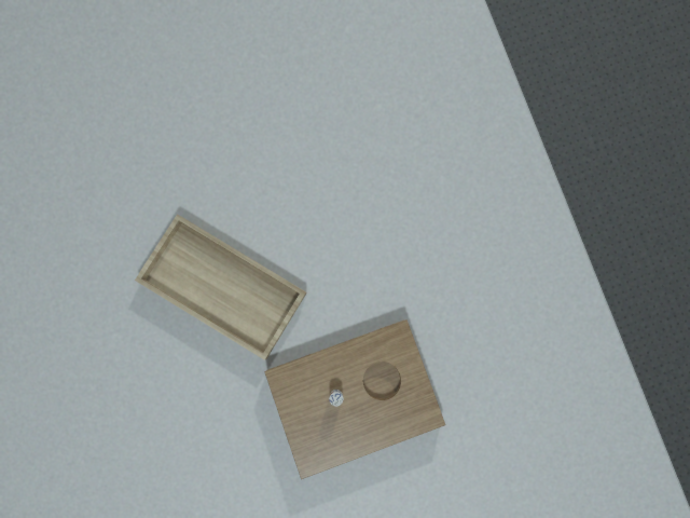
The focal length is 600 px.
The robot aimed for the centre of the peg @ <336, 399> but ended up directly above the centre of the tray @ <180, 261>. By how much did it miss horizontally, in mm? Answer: 117
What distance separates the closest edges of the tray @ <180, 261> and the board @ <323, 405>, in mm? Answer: 8
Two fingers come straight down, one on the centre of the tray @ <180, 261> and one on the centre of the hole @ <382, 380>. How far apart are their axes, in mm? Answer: 137
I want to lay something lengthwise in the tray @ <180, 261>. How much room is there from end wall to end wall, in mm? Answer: 106
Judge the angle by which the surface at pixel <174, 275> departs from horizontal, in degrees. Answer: 0
